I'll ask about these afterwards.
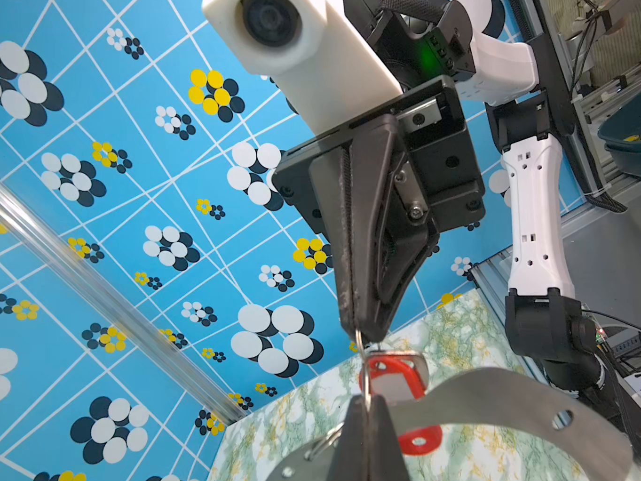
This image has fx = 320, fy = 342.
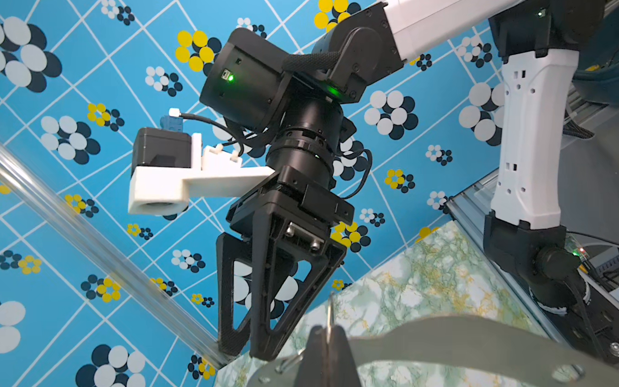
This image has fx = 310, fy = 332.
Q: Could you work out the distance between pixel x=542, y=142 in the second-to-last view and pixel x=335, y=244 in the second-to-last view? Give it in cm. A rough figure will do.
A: approx. 37 cm
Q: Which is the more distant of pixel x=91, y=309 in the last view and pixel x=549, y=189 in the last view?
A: pixel x=91, y=309 in the last view
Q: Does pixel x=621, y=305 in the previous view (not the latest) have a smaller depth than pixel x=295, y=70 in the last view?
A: no
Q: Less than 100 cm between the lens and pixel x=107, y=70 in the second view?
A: yes
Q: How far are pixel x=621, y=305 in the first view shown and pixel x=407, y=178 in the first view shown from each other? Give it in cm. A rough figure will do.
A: approx. 48 cm
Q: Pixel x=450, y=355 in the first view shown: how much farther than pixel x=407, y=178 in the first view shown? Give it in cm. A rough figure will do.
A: approx. 38 cm
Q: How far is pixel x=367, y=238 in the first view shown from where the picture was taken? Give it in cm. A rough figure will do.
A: approx. 11 cm
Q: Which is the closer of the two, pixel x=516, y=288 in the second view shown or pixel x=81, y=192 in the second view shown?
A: pixel x=516, y=288 in the second view shown
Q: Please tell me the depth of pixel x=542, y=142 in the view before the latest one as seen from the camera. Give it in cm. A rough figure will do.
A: approx. 35 cm
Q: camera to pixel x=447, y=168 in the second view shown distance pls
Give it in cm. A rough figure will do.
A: approx. 69 cm
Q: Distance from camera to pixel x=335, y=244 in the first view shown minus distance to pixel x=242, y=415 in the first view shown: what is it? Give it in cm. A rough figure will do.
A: approx. -78 cm
